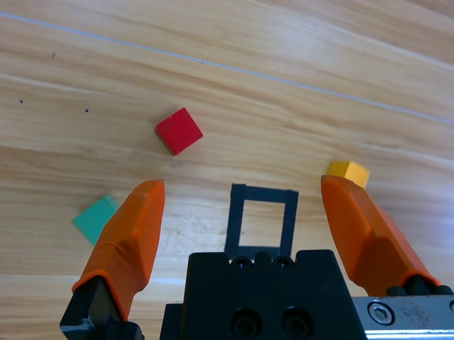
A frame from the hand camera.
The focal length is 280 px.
(1) Suppose the picture is spun 180°: on which side of the red cube at [179, 130] does the black tape rectangle land, right or left?
Options: left | right
Solution: left
(2) From the camera's view, which side of the black tape rectangle should I push, left or right, to slide it toward the yellow cube at [348, 171]?
Options: right | left
Solution: left
(3) Seen from the camera, is the motion right or left when the hand shifts sideways from where the yellow cube at [348, 171] is to where the red cube at [179, 130] is?
Options: left | right
Solution: left
(4) To push the green cube at [97, 217] off the nearer of the photo's left and right edges, which side of it do I poke, left or right?
Options: right | left
Solution: right
